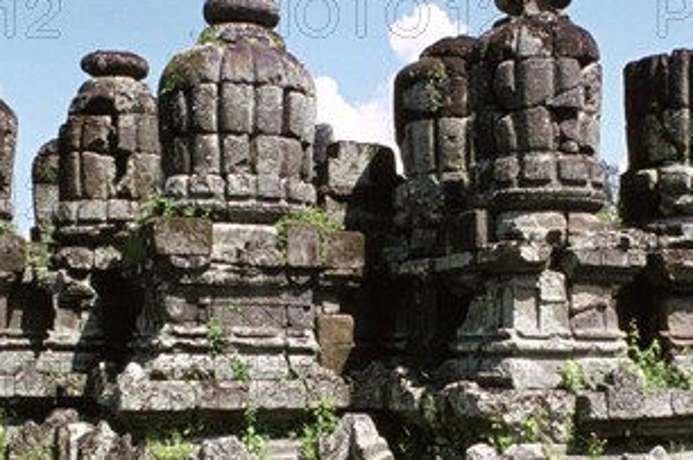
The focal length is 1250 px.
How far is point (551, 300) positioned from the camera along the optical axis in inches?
301

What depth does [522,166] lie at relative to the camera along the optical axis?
778 centimetres

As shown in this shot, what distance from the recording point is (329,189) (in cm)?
968

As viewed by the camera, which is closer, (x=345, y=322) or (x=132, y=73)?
(x=345, y=322)

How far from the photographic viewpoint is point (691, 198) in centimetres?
818

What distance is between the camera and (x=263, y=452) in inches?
335

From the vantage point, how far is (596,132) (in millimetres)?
8015

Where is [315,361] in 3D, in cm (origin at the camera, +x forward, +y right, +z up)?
(897, -22, -94)

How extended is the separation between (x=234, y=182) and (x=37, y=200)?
4.40 m

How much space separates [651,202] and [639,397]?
161cm

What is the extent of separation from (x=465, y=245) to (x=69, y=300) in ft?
14.9

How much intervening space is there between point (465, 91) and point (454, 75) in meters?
0.15

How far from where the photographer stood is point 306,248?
8808mm

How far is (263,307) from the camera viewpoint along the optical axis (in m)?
8.85

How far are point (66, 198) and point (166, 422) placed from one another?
12.8 ft

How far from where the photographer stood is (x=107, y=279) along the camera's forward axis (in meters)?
11.4

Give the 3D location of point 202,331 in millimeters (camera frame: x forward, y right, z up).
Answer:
(8661, -988, -703)

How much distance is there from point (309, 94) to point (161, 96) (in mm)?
1057

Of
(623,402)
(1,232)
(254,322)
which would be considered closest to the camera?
(623,402)

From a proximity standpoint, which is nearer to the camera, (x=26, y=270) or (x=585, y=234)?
(x=585, y=234)

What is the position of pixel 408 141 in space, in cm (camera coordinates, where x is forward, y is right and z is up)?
(959, 48, 68)

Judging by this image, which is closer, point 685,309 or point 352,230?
point 685,309

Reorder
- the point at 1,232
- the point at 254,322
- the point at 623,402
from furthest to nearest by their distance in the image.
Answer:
the point at 1,232
the point at 254,322
the point at 623,402
